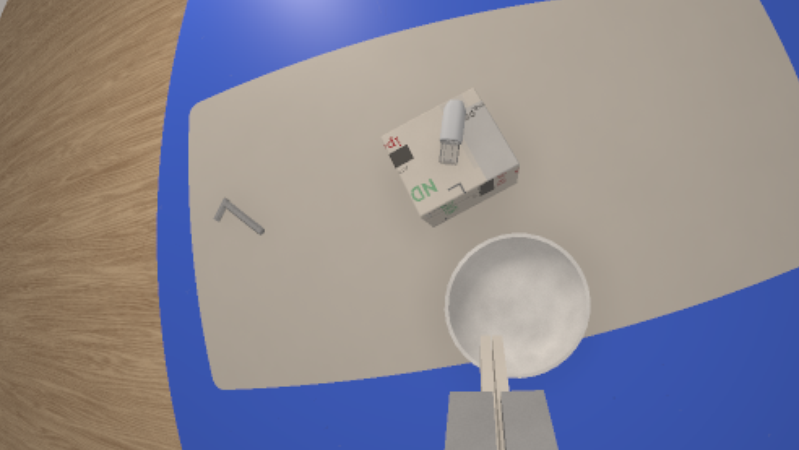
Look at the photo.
Teleop check — nudging the hand 30 cm forward, would it still be short of the plug? Yes or no? no
Can you see if the box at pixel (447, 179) is left of the fingertips? Yes or no? yes
Is the gripper going to be short of the hex key even after moving 23 cm in the direction it points? Yes or no? no
Is 20 cm more than the distance from the fingertips to the spot at pixel (197, 104)? Yes or no? no
Which direction and how far sideways to align the fingertips with the hex key? Report lengths in cm. left by 22.7
Camera view: the bowl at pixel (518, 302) left or right of the gripper? right
What left-right shift would put the TCP in line with the plug? Report lengths in cm. left by 2.3
Compute the depth of the bowl in camera coordinates. Report lengths in cm. Just the number. 31.4
